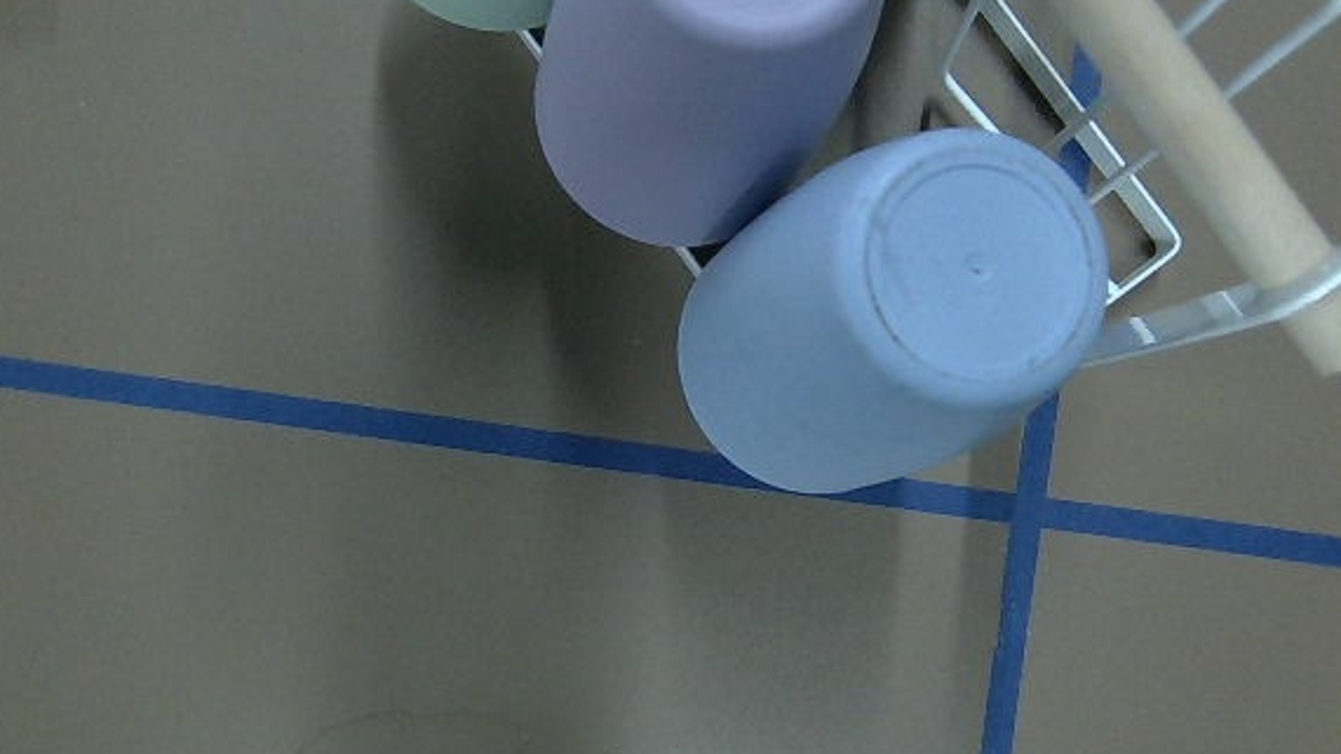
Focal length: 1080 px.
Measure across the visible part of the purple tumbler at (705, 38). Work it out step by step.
Real size: about 6.1 cm
Edges: (554, 0), (855, 76)
Apparent size = sqrt((855 - 554)^2 + (76 - 0)^2) = 310 px
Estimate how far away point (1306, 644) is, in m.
0.350
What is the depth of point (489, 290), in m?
0.351
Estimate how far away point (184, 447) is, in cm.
35.0
